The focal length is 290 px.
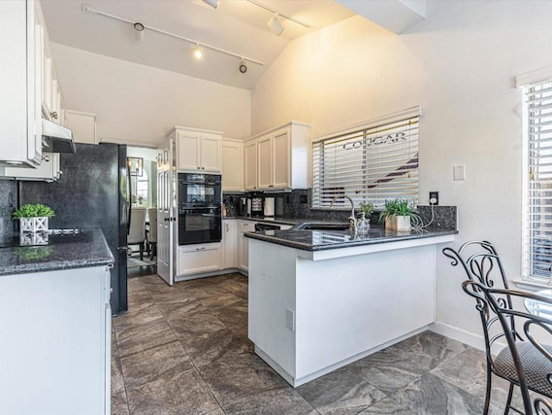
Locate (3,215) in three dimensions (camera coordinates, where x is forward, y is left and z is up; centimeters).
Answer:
(198, 195, -6)

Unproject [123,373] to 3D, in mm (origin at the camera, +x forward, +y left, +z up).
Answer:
(1957, 1059, -1149)

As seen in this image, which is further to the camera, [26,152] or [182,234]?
[182,234]

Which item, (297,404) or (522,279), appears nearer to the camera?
(297,404)

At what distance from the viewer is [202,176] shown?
14.0 ft

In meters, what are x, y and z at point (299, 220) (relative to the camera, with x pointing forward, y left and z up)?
(3.88, -0.30, -0.17)

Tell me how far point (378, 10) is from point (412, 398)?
296cm

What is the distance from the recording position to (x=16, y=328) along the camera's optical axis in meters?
1.15

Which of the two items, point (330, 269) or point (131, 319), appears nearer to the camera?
point (330, 269)

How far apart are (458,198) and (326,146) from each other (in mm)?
1785

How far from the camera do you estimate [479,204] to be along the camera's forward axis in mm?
2401

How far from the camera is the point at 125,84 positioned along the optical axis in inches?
170

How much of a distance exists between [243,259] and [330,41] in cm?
329

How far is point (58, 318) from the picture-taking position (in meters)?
1.23

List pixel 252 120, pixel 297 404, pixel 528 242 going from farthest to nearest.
pixel 252 120 → pixel 528 242 → pixel 297 404

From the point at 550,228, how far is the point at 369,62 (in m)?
2.27

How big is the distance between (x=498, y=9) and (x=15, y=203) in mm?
4187

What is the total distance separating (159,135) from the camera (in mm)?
4650

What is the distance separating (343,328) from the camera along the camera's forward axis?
202 centimetres

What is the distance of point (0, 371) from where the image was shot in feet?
3.69

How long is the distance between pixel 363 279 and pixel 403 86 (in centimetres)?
199

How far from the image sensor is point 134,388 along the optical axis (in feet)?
5.93

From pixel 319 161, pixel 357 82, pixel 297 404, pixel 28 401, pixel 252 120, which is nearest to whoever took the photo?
pixel 28 401
